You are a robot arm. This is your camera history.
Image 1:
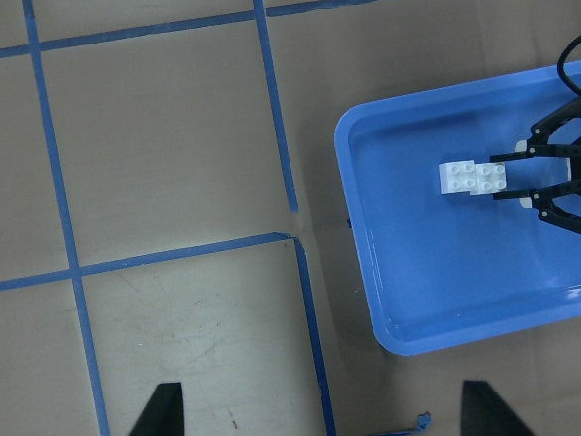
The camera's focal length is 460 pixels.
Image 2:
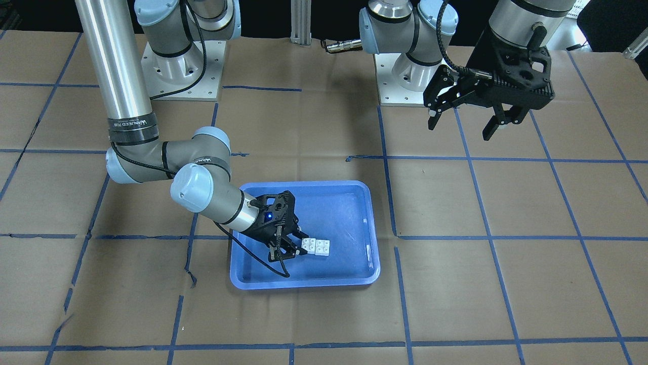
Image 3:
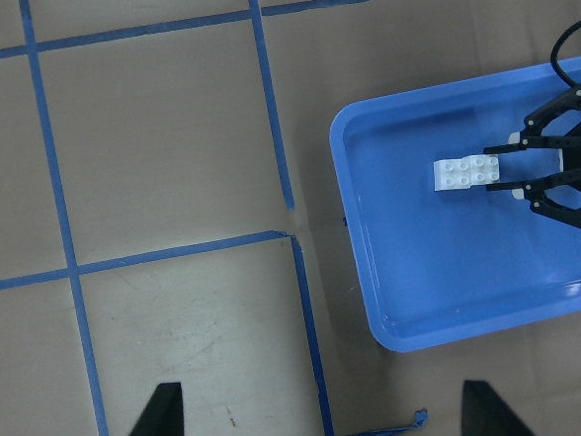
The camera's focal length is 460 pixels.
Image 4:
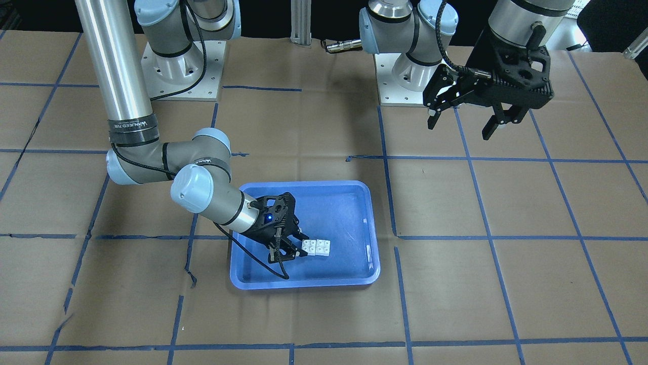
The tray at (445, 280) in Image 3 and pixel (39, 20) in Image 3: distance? 20.5 in.
